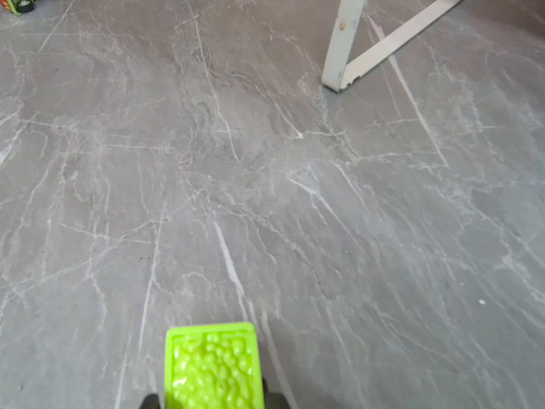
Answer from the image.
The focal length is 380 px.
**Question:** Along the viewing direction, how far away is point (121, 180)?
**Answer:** About 0.164 m

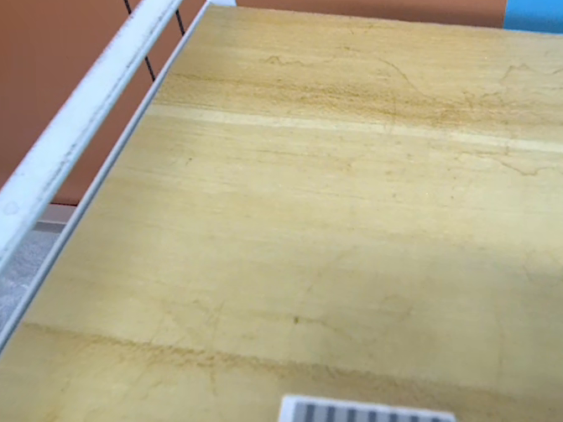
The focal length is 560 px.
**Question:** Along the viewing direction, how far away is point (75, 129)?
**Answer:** About 0.146 m

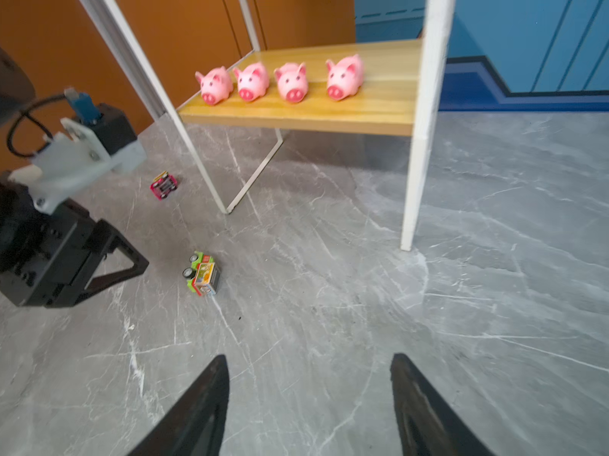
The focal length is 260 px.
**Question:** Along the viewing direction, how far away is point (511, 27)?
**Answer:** About 0.404 m

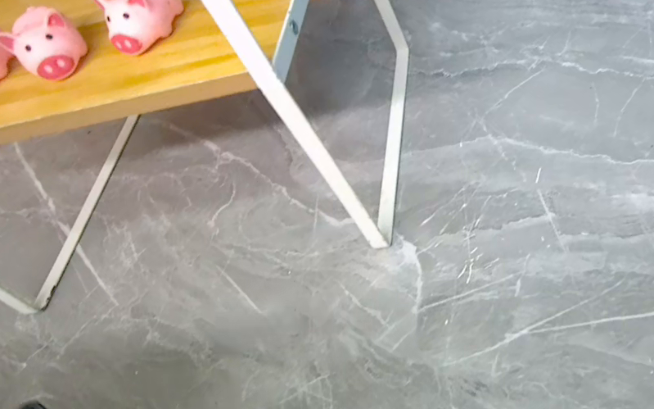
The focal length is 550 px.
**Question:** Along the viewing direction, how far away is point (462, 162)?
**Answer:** About 0.411 m

